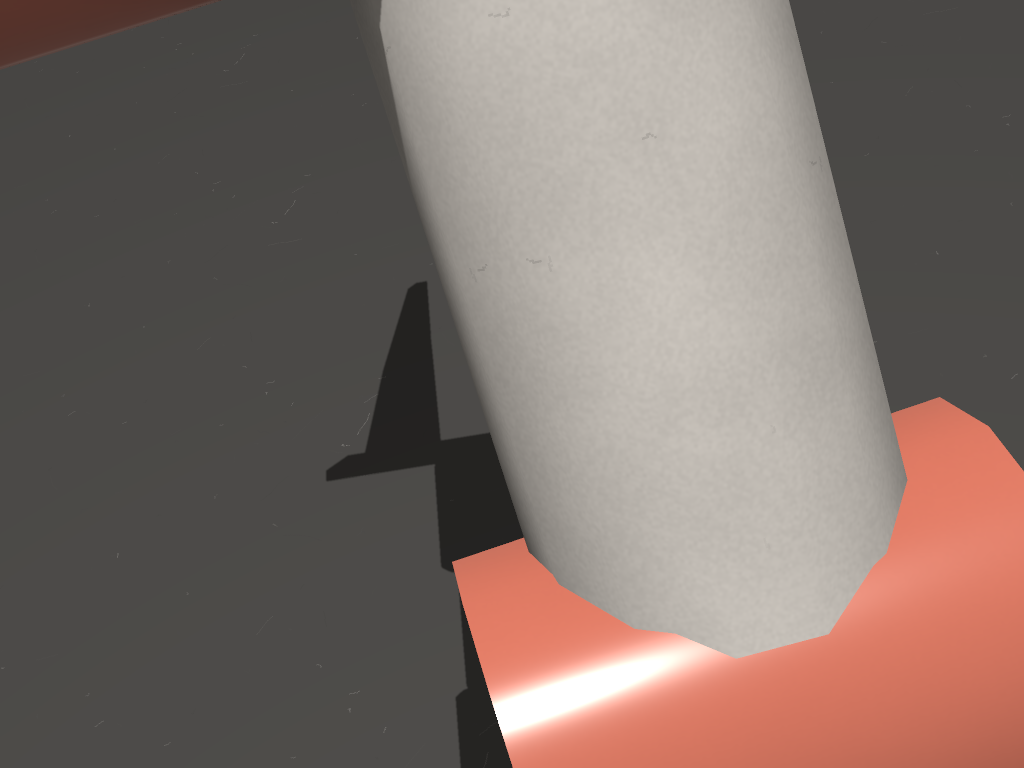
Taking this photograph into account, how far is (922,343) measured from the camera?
21.14 inches

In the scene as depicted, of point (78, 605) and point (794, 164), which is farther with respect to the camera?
point (78, 605)

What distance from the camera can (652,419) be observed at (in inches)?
6.53

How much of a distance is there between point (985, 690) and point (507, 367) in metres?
0.071

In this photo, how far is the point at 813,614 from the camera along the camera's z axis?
0.566ft

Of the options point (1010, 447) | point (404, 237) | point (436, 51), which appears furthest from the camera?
point (404, 237)

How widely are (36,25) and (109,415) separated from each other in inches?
18.22

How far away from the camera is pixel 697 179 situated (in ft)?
0.522

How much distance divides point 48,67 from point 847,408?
806mm

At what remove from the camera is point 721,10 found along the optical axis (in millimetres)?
158

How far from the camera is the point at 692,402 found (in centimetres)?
16.5

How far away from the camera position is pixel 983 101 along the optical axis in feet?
2.115

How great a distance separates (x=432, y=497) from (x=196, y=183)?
11.35 inches

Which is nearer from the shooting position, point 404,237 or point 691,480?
point 691,480

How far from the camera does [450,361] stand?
0.587m

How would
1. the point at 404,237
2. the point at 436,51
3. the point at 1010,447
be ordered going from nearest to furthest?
the point at 436,51 < the point at 1010,447 < the point at 404,237

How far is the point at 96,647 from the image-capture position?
0.510 metres

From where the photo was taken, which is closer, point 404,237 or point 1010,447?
point 1010,447

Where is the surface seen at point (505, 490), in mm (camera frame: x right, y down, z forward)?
(-2, 40, 525)

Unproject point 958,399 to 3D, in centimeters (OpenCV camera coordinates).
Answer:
(16.4, 0.6, 51.2)

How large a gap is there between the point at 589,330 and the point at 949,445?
0.057 m

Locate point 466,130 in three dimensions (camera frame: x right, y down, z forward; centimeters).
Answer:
(-0.5, -2.9, 16.2)

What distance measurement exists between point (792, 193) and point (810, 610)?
0.168ft
